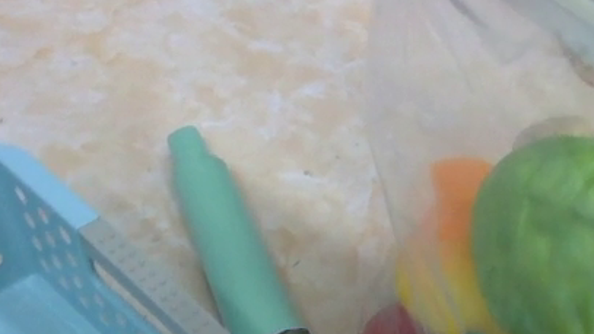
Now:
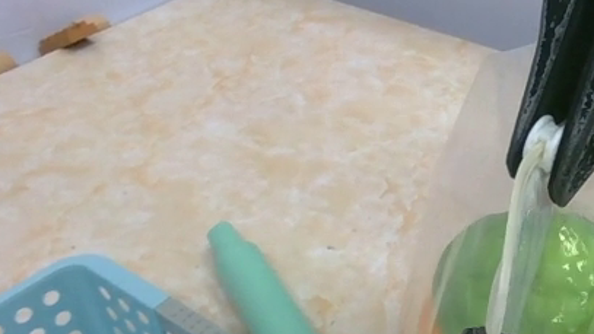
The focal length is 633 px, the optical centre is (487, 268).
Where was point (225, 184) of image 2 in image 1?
[196, 74]
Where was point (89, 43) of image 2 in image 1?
out of view
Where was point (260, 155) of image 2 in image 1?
[242, 46]
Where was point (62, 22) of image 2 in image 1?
out of view
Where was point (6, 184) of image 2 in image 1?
out of view
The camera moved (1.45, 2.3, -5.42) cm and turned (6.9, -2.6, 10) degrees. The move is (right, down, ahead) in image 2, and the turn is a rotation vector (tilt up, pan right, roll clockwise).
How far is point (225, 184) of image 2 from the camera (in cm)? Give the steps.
Same point in image 1: (196, 74)
Lens distortion: small
Without the rotation = (196, 74) rotated by (-6.9, 2.6, -10) degrees = (215, 206)
Shift in y = 206 − 184 = 22 px
Pixels from centre = 206 − 268 = -62 px
Depth = (focal length × move down − pixels from centre × move ahead) / shift = (633 × 2.3 − (-62) × (-5.42)) / 22 = (1455.9 − 336.04) / 22 = 1119.86 / 22 = 50.9 cm
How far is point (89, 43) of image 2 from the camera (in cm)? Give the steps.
Same point in image 1: out of view, so can't triangulate
Depth by eye ≈ 65.2 cm
